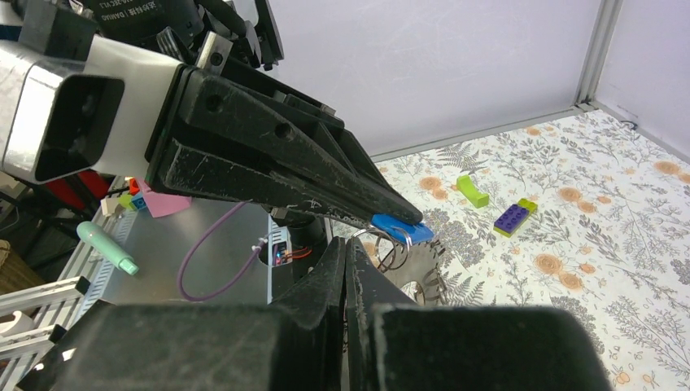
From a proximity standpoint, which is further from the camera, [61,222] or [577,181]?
[61,222]

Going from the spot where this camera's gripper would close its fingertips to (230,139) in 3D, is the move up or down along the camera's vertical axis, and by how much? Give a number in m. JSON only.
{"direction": "up", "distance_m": 0.046}

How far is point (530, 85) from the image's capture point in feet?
2.958

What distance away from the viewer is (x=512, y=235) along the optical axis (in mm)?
623

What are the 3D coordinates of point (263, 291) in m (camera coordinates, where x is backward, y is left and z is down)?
(-0.625, 0.151, 0.163)

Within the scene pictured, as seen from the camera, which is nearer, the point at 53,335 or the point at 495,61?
the point at 53,335

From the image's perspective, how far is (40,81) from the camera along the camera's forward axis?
110 mm

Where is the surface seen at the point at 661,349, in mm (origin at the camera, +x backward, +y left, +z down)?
(-450, -404, 194)

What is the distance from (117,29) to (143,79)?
70 mm

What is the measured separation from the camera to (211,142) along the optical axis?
0.161 metres

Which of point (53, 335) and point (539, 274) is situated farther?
point (53, 335)

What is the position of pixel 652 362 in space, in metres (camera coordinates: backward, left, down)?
(-0.441, -0.386, 0.206)

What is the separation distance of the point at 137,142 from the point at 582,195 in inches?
29.16

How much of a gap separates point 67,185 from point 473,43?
2.260m

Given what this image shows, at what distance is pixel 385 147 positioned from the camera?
95.0 centimetres

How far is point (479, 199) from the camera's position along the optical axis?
0.692 m

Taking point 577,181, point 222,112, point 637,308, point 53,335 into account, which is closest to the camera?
point 222,112

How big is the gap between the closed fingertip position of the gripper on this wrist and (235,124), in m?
0.071

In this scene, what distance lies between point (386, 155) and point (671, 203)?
1.843ft

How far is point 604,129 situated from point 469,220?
16.92 inches

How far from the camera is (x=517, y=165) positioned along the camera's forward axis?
758 mm

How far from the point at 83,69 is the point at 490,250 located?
608 mm

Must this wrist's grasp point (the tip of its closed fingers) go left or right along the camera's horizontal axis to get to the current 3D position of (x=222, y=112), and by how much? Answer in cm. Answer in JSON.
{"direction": "left", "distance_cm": 5.3}

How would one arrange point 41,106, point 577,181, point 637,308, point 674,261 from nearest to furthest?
point 41,106
point 637,308
point 674,261
point 577,181

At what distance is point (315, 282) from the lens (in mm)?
93

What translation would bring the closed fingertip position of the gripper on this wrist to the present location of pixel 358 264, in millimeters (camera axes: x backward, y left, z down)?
(42, -4, 1)

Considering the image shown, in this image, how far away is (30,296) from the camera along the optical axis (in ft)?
2.255
